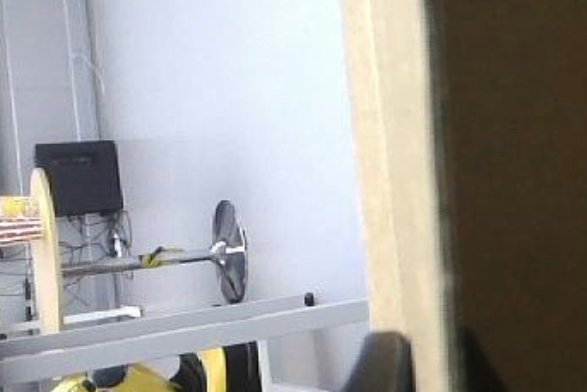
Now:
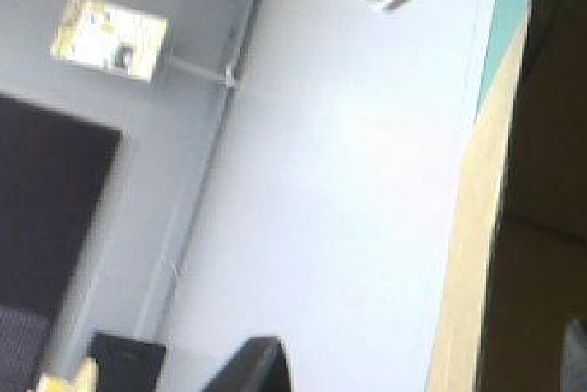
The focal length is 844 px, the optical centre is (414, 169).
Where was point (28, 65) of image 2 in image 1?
out of view
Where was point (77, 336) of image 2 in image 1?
[18, 153]
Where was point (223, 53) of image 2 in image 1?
out of view
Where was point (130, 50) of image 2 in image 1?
out of view
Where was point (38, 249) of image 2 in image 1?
out of view
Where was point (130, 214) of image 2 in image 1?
[20, 18]
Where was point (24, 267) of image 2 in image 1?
out of view
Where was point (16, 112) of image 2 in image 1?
out of view
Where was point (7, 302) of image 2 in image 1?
out of view
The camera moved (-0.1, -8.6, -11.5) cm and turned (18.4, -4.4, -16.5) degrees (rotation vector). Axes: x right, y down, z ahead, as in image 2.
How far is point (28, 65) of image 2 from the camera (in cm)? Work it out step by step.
Match in image 1: out of view, so can't triangulate
Estimated depth ≈ 456.3 cm
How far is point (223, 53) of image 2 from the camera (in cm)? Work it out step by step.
Match in image 1: out of view, so can't triangulate
Estimated depth ≈ 500.7 cm
